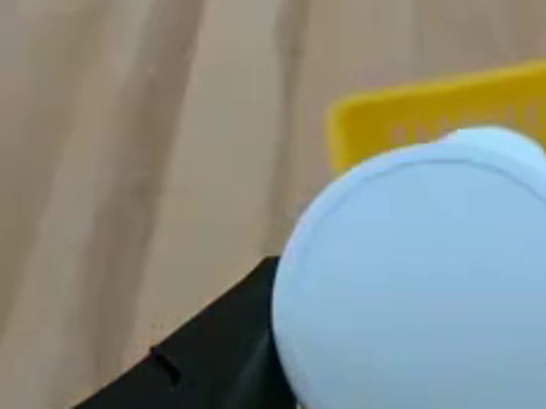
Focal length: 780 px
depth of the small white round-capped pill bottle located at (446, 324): 78 mm.
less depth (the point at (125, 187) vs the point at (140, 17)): The point at (125, 187).
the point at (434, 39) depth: 307 mm.
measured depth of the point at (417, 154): 86 mm.
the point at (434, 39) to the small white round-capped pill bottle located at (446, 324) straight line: 247 mm.
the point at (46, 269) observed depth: 285 mm.
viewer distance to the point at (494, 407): 74 mm.
